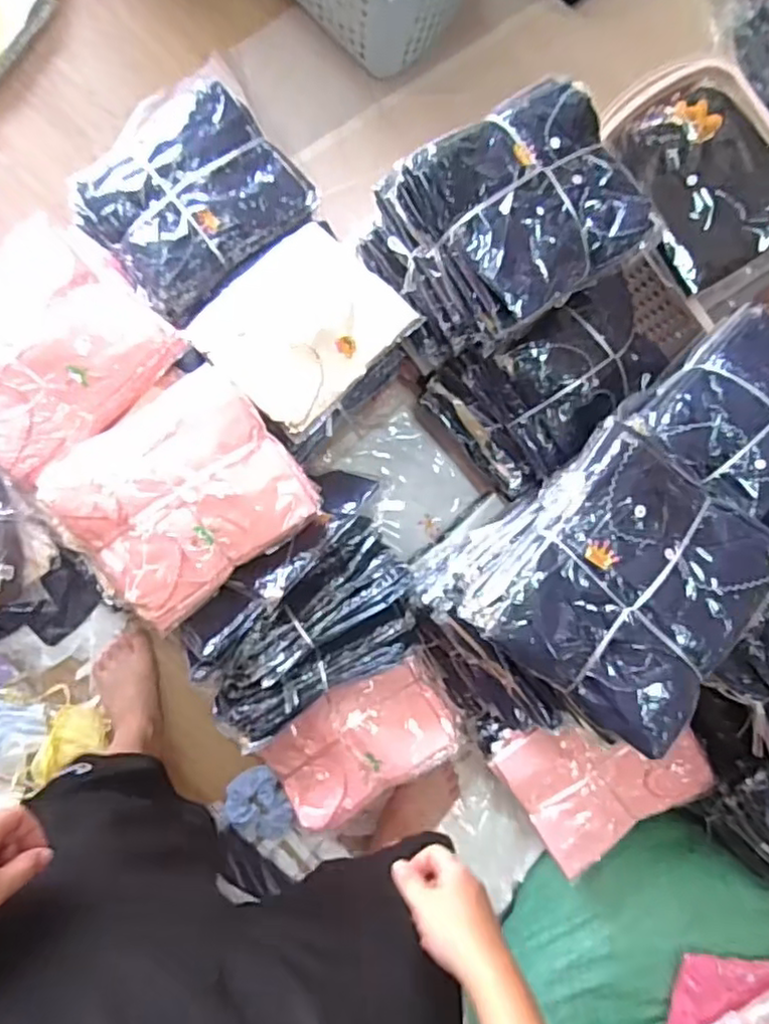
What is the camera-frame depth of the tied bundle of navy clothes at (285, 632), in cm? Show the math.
Opposite edges: (193, 678), (398, 555)
Real span across the view ≈ 33.6 cm
Span in pixels = sqrt((398 - 193)^2 + (678 - 555)^2) = 239 px
Focal length ≈ 660 px
Distance from the camera = focal length * real span / span in pixels = 660 * 33.6 / 239 = 92.8 cm
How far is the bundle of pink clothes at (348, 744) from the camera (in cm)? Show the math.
Opposite edges: (285, 792), (444, 691)
Real span across the view ≈ 29.0 cm
Span in pixels = sqrt((444 - 285)^2 + (792 - 691)^2) = 188 px
Distance from the camera = focal length * real span / span in pixels = 660 * 29.0 / 188 = 101.8 cm
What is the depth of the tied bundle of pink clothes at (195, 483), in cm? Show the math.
Opposite edges: (91, 563), (265, 424)
Real span across the view ≈ 28.7 cm
Span in pixels = sqrt((265 - 91)^2 + (563 - 424)^2) = 223 px
Distance from the camera = focal length * real span / span in pixels = 660 * 28.7 / 223 = 84.9 cm
